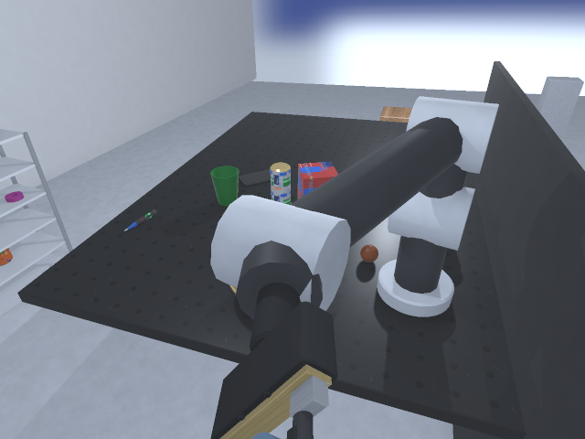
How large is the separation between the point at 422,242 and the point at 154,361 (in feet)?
3.784

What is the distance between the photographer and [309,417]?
0.222m

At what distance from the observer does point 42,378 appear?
134.3cm

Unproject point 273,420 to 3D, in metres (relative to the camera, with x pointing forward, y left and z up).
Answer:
(0.259, 0.013, -0.136)

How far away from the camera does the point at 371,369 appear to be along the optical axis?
63.2cm

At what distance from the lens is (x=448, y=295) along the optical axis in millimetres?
727

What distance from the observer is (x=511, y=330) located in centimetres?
83.5

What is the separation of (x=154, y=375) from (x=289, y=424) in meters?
0.516

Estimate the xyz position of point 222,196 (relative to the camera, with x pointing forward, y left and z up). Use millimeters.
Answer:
(1063, 197, 66)

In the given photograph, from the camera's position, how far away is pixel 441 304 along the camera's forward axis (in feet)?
2.345

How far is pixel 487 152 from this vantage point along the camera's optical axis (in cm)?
134.6

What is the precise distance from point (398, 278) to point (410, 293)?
0.034m

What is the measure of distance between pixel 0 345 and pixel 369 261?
1.525m

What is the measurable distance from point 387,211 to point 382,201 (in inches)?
0.79

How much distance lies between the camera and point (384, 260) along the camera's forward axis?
2.867 ft

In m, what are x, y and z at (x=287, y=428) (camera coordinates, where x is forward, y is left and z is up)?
(1.204, 0.017, -0.658)

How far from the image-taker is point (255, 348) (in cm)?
30.4

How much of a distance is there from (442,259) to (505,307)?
31.4 centimetres
